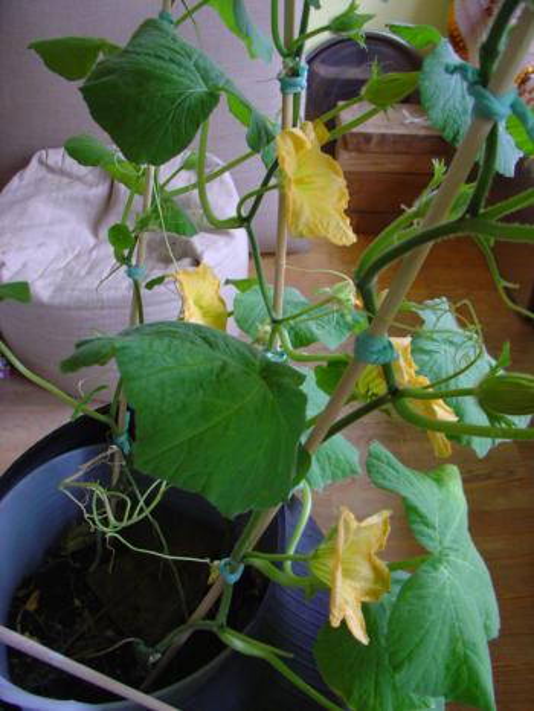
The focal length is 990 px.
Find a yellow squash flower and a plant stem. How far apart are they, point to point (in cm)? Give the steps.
Yellow squash flower: pixel (353, 568), depth ≈ 79.9 cm
Plant stem: pixel (203, 185), depth ≈ 87.0 cm
Difference across the image ≈ 34.4 cm
Depth difference = 87.0 - 79.9 = 7.1 cm
Total distance = √(difference across the image² + depth difference²) = √(34.4² + 7.1²) = 35.1 cm
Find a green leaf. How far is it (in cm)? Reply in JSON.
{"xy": [208, 411], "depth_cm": 70.3}
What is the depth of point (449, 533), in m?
0.908
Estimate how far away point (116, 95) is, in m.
0.709
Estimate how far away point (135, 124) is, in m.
0.713
